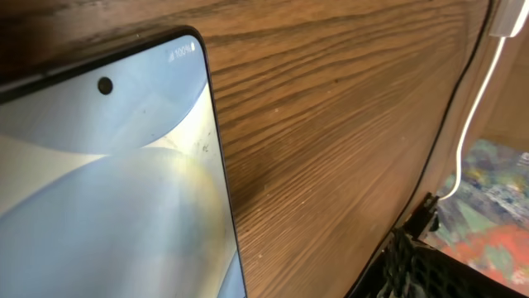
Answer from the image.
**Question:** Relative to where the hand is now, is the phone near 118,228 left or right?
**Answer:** left

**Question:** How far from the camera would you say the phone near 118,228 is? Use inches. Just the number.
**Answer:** 3.3

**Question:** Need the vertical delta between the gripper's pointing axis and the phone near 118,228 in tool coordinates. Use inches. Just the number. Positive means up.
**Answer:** +0.5

